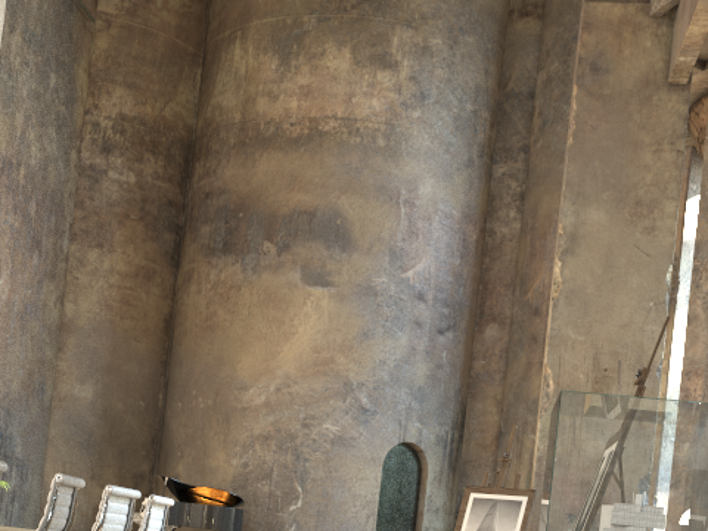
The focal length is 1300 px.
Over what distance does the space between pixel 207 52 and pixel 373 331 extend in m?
5.91

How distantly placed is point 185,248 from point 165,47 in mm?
3297

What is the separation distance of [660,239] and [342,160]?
26.5ft

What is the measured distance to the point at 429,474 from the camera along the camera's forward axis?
66.5 ft

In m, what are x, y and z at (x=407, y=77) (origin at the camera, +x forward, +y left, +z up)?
(20.89, -0.79, 2.81)

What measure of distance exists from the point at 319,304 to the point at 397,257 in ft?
4.67

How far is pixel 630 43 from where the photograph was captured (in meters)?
13.6

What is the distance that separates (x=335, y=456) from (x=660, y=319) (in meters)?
7.66

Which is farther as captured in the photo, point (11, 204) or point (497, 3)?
point (497, 3)

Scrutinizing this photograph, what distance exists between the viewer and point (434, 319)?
20586 millimetres

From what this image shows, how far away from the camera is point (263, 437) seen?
1961 cm

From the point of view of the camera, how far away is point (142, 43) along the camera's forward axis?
72.0 feet

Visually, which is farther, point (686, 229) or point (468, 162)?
point (468, 162)

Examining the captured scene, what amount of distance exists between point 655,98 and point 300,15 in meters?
8.81

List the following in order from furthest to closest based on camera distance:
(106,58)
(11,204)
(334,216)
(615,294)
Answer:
(106,58)
(334,216)
(11,204)
(615,294)

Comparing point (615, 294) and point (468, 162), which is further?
point (468, 162)

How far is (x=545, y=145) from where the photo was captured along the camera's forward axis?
21.6 metres

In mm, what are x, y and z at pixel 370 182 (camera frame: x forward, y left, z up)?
(20431, -238, 1230)

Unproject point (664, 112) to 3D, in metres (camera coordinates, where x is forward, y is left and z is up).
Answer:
(13.40, -2.98, 1.42)

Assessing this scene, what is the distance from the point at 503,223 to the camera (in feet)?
72.1

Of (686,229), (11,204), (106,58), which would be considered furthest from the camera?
(106,58)

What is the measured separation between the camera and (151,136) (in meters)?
21.9

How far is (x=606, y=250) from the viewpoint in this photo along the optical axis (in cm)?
1315
